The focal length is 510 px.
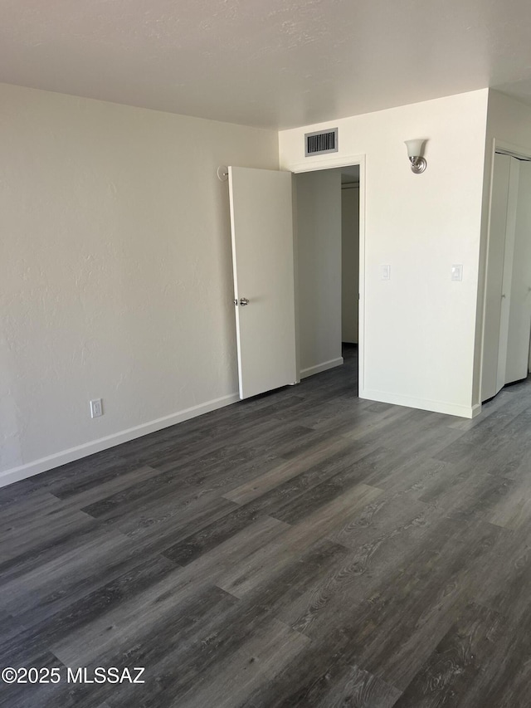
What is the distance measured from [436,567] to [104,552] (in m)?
1.54

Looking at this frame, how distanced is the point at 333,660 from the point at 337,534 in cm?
78

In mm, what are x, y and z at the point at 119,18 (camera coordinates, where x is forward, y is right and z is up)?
(2150, -622, 1424)

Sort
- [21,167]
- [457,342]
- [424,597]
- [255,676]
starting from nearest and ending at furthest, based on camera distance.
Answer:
[255,676]
[424,597]
[21,167]
[457,342]

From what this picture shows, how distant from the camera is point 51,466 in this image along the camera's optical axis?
3.37m

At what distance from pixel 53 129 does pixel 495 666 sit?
3.55 m

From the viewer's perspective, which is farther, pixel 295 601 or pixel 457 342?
pixel 457 342

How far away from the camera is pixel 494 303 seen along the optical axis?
410 centimetres

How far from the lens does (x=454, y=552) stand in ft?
7.61

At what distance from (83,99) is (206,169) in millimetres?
1101

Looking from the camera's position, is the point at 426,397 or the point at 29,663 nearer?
the point at 29,663

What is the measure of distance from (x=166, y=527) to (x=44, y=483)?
3.41 ft

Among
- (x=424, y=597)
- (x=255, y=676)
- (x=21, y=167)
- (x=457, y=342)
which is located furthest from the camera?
(x=457, y=342)

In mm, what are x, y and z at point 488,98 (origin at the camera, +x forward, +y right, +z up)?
(3482, 1533, 1758)

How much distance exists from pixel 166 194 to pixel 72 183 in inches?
29.7

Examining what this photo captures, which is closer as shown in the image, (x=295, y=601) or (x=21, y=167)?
(x=295, y=601)

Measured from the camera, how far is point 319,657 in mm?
1756

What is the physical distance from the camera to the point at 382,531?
251 cm

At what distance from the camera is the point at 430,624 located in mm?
1892

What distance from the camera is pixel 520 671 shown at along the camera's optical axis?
167 centimetres

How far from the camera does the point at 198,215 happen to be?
13.5 ft

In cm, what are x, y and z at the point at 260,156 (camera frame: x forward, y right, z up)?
(456, -5, 178)

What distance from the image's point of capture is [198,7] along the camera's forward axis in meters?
2.08
